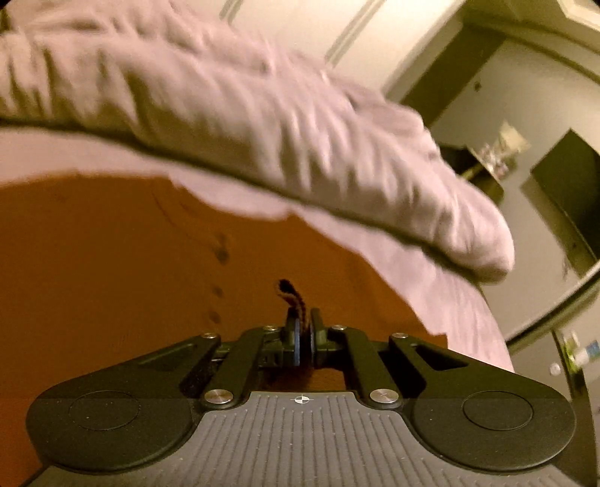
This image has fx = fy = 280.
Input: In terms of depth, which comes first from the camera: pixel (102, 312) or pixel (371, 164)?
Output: pixel (102, 312)
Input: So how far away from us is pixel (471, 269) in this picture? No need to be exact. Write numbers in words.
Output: sixty-two centimetres
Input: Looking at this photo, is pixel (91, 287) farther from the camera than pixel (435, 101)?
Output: no
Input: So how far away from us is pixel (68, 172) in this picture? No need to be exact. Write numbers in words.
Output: twenty-two centimetres
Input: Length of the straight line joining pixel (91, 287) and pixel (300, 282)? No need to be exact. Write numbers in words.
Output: twenty-two centimetres
